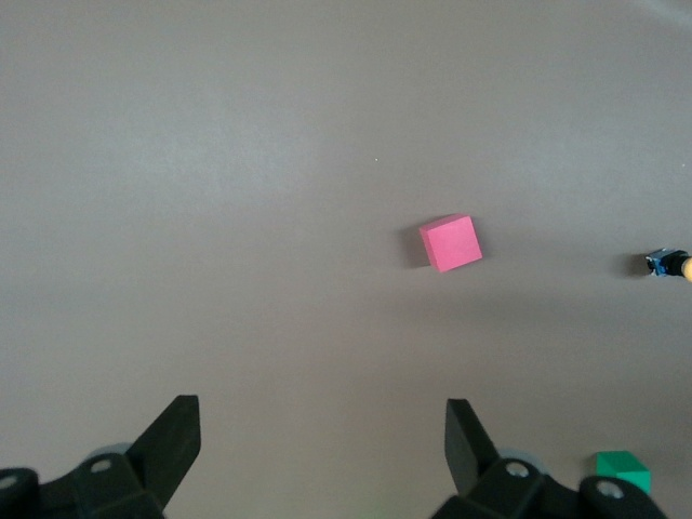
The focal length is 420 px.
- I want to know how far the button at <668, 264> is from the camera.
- ~56.7 cm.
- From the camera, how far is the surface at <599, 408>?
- ~64.5 cm.
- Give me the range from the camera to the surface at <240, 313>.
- ~62.3 cm.
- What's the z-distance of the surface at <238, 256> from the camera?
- ~60.9 cm.
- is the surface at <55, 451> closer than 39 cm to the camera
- No.
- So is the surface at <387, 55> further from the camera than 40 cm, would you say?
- Yes.
